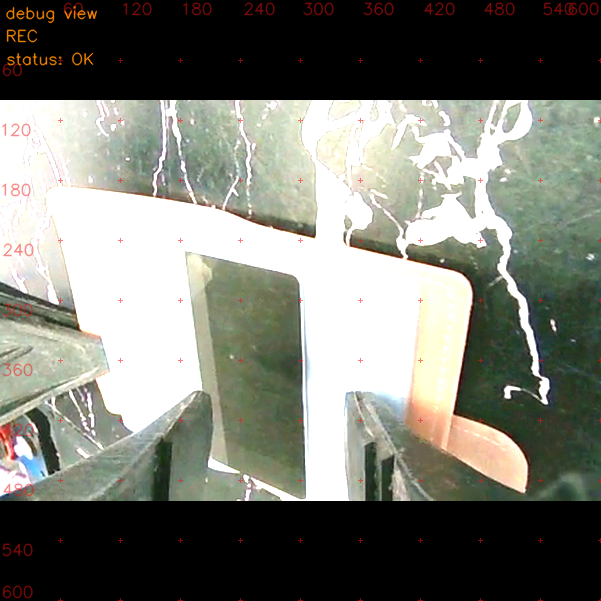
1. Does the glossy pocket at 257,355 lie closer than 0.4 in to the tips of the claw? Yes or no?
no
